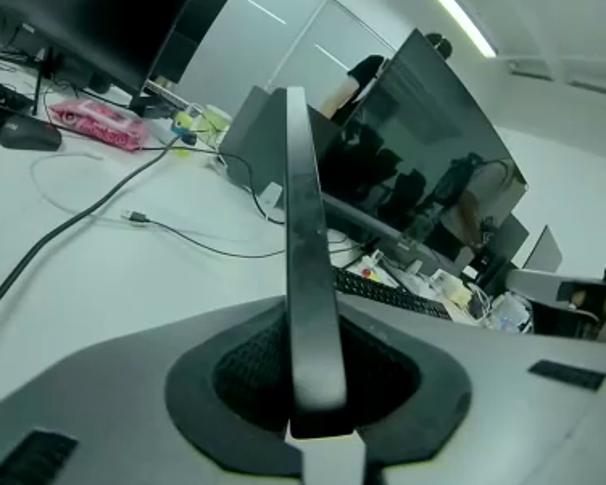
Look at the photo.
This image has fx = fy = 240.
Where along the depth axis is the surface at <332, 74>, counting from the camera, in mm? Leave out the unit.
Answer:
2370
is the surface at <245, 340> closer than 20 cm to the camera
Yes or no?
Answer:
Yes
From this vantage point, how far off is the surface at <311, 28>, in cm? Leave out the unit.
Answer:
202.7
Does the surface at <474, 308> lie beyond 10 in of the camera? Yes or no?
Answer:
Yes
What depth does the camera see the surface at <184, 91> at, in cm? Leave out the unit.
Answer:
223.7
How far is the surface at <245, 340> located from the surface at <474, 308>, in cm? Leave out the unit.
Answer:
104.1
